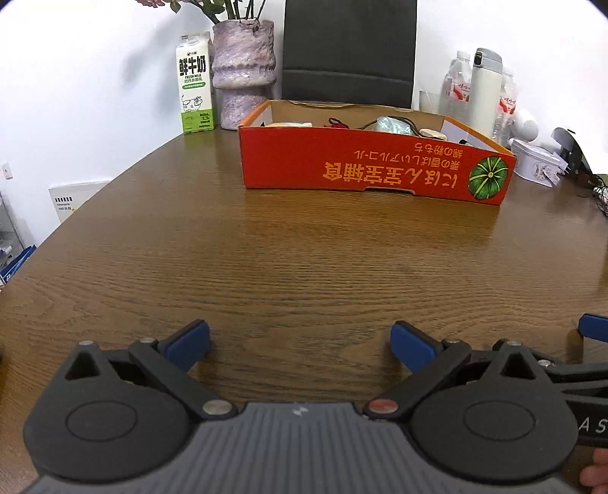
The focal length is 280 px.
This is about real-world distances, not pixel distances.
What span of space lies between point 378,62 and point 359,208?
36.0cm

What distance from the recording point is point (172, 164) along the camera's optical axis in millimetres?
387

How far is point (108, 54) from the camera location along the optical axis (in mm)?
502

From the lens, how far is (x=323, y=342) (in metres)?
0.153

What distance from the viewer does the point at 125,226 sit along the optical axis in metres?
0.251

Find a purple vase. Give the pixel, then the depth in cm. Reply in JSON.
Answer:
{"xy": [243, 72], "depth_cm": 45.2}

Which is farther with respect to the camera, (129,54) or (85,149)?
(85,149)

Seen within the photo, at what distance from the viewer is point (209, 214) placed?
263 mm

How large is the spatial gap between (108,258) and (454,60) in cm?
73.7

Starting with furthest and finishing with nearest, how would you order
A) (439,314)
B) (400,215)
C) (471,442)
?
1. (400,215)
2. (439,314)
3. (471,442)

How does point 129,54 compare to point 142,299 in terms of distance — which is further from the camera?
point 129,54

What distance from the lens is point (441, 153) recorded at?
0.262 meters

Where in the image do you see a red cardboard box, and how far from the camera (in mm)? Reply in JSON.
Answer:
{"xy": [376, 171], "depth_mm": 282}

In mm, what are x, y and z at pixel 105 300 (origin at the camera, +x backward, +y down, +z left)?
(-172, 33, 145)

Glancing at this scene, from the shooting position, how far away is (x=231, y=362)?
14.2 cm

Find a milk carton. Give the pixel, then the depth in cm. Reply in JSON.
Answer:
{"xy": [195, 84], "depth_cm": 48.9}

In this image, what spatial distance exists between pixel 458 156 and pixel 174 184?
1.107ft

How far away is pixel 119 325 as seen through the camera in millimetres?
156

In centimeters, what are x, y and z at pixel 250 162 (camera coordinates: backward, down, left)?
(-28.0, -9.6, 5.3)

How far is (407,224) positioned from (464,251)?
5.9 centimetres

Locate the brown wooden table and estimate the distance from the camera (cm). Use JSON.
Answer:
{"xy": [304, 258], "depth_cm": 21.0}
